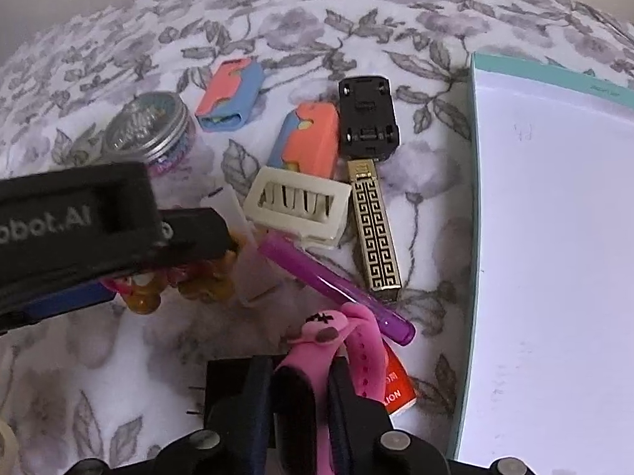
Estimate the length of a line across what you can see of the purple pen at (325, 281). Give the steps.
Physical span ≈ 8.1 cm
Edge pixels: (263, 239), (412, 339)
Span in pixels = √((412 - 263)² + (339 - 239)²) = 179 px
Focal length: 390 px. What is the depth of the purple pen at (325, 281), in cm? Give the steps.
Depth = focal length · physical span / span in pixels = 390 · 8.1 / 179 = 17.6 cm
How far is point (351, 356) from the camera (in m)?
0.138
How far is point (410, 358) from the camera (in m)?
0.175
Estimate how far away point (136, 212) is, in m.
0.071
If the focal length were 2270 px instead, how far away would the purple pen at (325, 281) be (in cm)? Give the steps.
Depth = focal length · physical span / span in pixels = 2270 · 8.1 / 179 = 102.7 cm
